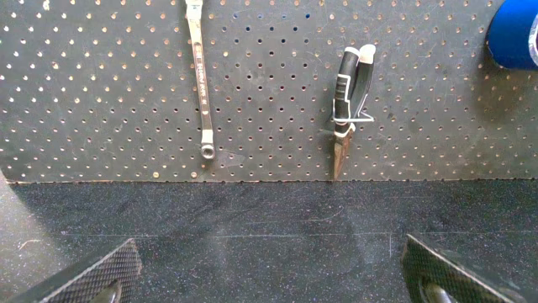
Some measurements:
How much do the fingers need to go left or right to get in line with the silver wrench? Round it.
0.09 m left
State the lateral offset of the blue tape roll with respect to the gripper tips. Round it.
0.24 m right
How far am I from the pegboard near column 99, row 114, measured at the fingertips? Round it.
0.32 m
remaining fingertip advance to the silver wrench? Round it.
0.25 m
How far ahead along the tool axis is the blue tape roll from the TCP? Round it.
0.25 m
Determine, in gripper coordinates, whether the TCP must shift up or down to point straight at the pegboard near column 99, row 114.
down
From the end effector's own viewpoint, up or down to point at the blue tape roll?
up
